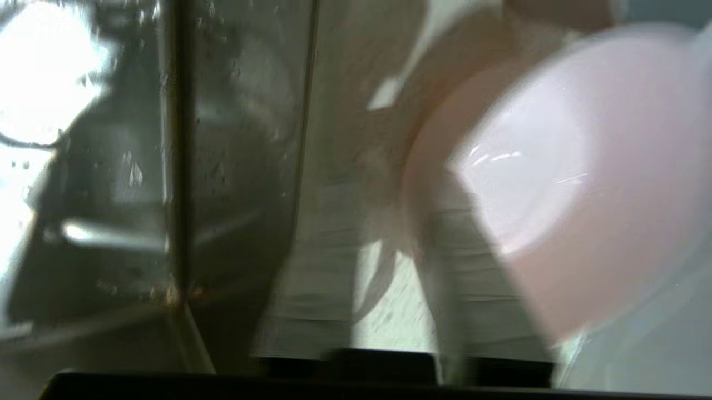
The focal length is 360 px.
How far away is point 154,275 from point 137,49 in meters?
0.19

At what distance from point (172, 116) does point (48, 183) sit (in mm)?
100

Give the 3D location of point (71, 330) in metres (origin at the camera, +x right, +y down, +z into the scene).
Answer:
(-0.242, 0.109, 0.299)

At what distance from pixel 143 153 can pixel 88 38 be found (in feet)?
0.28

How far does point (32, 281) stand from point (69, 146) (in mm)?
114

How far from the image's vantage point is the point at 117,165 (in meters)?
0.28

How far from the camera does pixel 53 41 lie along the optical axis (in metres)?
0.24

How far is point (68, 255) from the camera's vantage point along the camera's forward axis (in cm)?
28.4

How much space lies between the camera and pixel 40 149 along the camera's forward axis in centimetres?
25.3

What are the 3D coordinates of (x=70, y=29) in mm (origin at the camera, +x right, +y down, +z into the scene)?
(-194, -116, 239)

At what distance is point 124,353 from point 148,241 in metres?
0.10

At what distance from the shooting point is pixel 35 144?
9.86 inches

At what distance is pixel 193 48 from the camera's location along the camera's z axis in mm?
266

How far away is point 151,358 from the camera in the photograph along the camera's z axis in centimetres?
31.8

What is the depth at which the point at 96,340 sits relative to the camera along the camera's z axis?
30.7 centimetres

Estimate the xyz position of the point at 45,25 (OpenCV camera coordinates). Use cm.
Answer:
(-20.4, -11.5, 23.2)

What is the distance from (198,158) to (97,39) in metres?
0.10

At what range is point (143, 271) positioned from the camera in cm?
31.5
